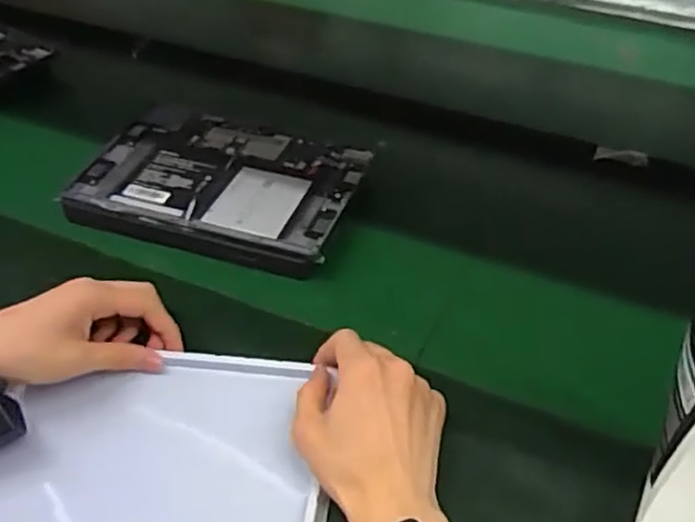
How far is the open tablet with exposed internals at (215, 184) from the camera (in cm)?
64.9
